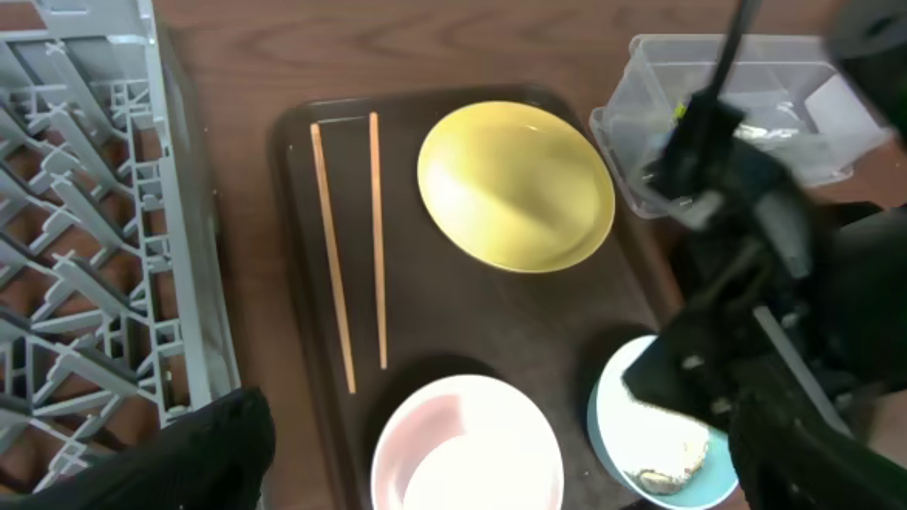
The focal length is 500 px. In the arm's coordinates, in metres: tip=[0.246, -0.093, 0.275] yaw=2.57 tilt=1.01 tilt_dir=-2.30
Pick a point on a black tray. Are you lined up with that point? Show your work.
Black tray: pixel (530, 329)
Going straight down, the gripper lands at: (392, 495)
Gap right in the image ≈ 0.100 m
Gap up in the image ≈ 0.126 m
Image right, in the arm's axes = (cos(yaw), sin(yaw)) = (cos(2.57), sin(2.57)) = (-0.841, 0.541)
Image up, in the arm's axes = (-sin(yaw), cos(yaw)) = (-0.541, -0.841)
Move = gap right × image right + gap up × image up = 0.100 × (-0.841, 0.541) + 0.126 × (-0.541, -0.841) = (-0.152, -0.052) m
New position = tip + move = (0.246, -0.093) + (-0.152, -0.052) = (0.094, -0.145) m
Length of the move = √((-0.152)² + (-0.052)²) = 0.161 m
Lined up (within 0.02 m)? 0.161 ≥ 0.02, so no
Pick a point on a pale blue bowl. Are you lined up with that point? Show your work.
Pale blue bowl: pixel (713, 484)
Going straight down, the gripper lands at: (392, 495)
Gap right in the image ≈ 0.225 m
Gap up in the image ≈ 0.012 m
Image right, in the arm's axes = (cos(yaw), sin(yaw)) = (cos(2.57), sin(2.57)) = (-0.841, 0.541)
Image up, in the arm's axes = (-sin(yaw), cos(yaw)) = (-0.541, -0.841)
Move = gap right × image right + gap up × image up = 0.225 × (-0.841, 0.541) + 0.012 × (-0.541, -0.841) = (-0.196, 0.112) m
New position = tip + move = (0.246, -0.093) + (-0.196, 0.112) = (0.050, 0.019) m
Length of the move = √((-0.196)² + 0.112²) = 0.226 m
Lined up (within 0.02 m)? 0.226 ≥ 0.02, so no
